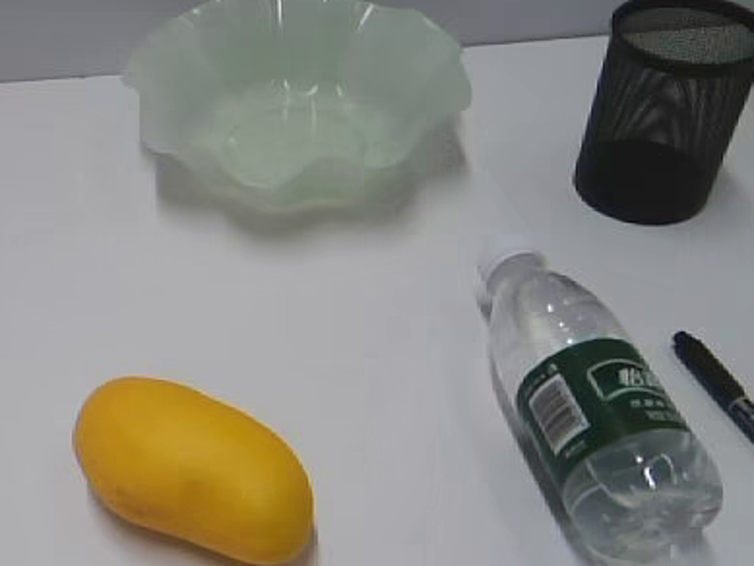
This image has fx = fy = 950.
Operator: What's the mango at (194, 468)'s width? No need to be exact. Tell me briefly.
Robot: It measures about 6 centimetres.
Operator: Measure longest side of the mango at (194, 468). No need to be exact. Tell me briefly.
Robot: It's 11 centimetres long.
